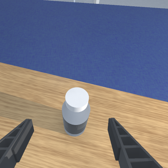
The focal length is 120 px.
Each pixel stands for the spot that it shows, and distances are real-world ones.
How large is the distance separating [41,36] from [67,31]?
0.097 m

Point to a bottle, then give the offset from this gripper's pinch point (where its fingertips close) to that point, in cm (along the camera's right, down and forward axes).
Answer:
(75, 111), offset (0.1, 0.0, 4.9)

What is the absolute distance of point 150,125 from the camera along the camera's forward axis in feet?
0.817

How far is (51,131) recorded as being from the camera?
0.737 ft

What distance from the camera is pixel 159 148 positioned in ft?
0.731

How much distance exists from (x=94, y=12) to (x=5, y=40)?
1.326ft

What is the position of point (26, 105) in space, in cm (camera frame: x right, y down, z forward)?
(-11.9, 4.6, 25.1)

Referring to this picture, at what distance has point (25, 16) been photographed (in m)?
0.485

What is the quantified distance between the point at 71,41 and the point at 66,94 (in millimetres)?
299

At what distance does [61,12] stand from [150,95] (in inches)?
19.36

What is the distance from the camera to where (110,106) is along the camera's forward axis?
268 mm

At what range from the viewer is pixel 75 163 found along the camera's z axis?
7.78 inches

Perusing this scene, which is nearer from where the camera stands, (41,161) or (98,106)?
(41,161)

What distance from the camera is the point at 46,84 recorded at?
28.9cm

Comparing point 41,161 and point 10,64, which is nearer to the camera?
point 41,161

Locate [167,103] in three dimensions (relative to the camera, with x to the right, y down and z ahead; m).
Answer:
(0.199, 0.046, 0.286)

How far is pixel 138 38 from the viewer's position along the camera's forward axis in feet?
1.499
